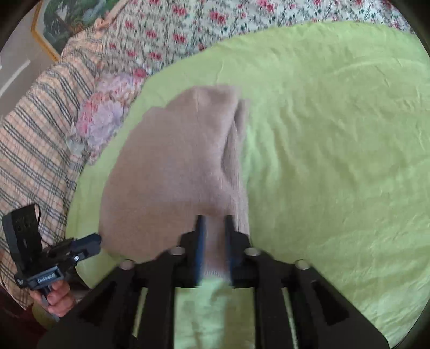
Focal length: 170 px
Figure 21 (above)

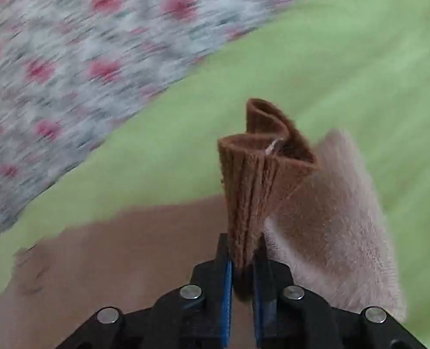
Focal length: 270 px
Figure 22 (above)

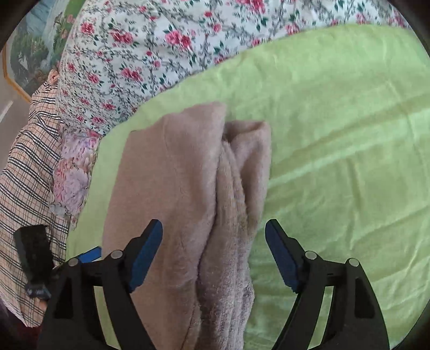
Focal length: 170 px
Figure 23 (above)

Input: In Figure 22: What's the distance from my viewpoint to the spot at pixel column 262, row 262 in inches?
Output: About 3.7 in
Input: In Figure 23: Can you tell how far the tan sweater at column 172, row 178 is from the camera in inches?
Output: About 5.8 in
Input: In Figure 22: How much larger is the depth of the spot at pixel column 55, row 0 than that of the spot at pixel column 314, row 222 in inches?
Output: About 4.7 in
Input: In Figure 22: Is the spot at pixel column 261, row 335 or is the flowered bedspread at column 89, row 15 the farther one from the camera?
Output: The flowered bedspread at column 89, row 15
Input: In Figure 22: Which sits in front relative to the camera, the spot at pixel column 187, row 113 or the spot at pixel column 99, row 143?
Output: The spot at pixel column 187, row 113
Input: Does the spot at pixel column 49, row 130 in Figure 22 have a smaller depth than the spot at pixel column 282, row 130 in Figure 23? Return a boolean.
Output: False
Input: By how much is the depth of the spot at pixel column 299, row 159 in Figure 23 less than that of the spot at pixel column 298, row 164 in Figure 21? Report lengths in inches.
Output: 0.9 in
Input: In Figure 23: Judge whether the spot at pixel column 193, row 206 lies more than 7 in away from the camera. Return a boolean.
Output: False
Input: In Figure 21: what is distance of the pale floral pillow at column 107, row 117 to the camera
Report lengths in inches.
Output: About 20.1 in
